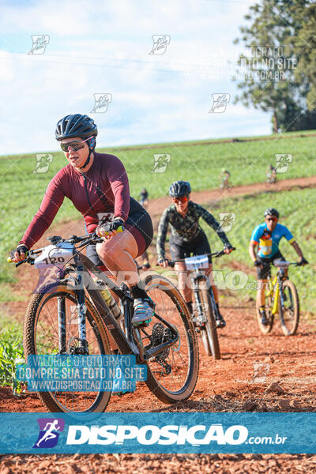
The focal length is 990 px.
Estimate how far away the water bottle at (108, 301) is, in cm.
770.3
